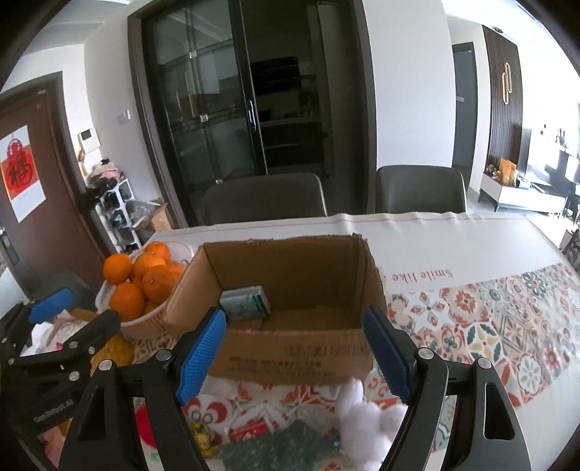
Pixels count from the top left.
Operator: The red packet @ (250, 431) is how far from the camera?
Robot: 0.209 m
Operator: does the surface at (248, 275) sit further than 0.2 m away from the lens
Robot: yes
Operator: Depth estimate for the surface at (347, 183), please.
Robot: 1.613 m
